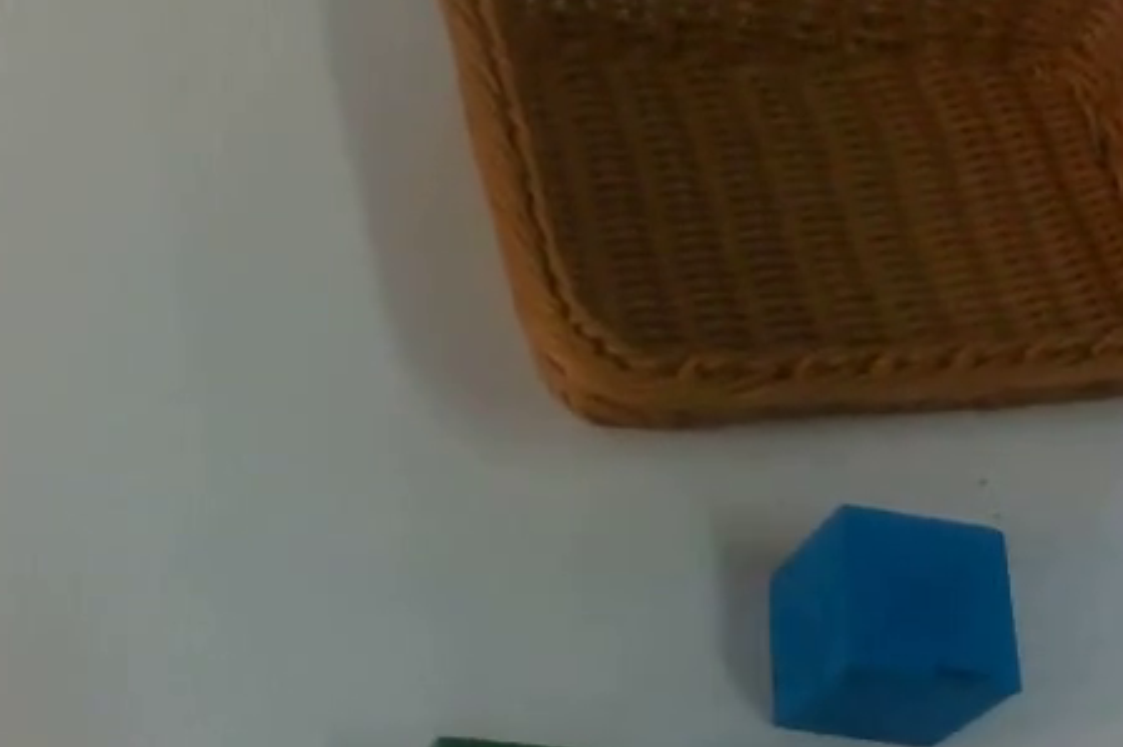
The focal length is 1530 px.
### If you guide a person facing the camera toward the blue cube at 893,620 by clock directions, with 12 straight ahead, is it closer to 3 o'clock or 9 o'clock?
9 o'clock

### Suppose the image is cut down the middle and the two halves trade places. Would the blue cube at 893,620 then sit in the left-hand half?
yes

